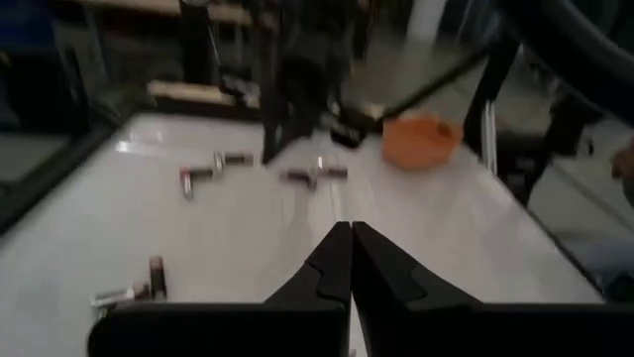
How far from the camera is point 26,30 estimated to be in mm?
2448

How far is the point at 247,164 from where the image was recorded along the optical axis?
55.1cm

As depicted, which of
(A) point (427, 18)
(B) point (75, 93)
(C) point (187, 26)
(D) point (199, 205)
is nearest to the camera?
(D) point (199, 205)

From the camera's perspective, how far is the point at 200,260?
1.207ft

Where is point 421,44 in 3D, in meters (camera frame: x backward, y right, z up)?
(-4.954, 1.588, 2.130)

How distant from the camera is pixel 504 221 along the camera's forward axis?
1.684 ft

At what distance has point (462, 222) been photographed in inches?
19.56

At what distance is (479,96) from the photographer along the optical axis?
681 millimetres

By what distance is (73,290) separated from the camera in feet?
1.03

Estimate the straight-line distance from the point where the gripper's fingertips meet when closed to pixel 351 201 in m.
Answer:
0.39

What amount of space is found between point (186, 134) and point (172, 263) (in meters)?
0.32

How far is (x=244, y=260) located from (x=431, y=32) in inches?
207.78

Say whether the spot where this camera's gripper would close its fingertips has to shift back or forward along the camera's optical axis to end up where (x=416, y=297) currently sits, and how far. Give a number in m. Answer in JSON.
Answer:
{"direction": "back", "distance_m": 0.051}

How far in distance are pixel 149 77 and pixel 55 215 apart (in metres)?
3.23

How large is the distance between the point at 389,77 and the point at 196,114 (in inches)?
131.17

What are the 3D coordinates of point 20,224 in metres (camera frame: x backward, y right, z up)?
(-0.374, -0.352, -0.051)

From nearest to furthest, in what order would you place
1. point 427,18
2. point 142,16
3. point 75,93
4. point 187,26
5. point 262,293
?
point 262,293 → point 187,26 → point 75,93 → point 142,16 → point 427,18

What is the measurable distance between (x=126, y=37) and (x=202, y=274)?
11.300ft

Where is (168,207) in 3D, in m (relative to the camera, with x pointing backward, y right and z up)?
(-0.434, -0.204, -0.036)

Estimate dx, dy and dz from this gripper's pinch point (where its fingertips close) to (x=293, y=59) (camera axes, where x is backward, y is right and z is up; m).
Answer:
(-0.223, -0.037, 0.146)

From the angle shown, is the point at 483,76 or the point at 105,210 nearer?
the point at 105,210

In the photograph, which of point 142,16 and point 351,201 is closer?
point 351,201

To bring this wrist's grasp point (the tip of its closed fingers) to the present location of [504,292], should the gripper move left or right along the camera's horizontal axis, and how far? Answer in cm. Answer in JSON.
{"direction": "right", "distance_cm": 21.8}

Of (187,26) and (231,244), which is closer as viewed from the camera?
(231,244)

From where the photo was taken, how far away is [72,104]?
202.3 centimetres

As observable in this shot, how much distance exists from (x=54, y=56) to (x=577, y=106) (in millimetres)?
2518

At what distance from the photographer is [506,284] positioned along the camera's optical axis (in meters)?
0.40
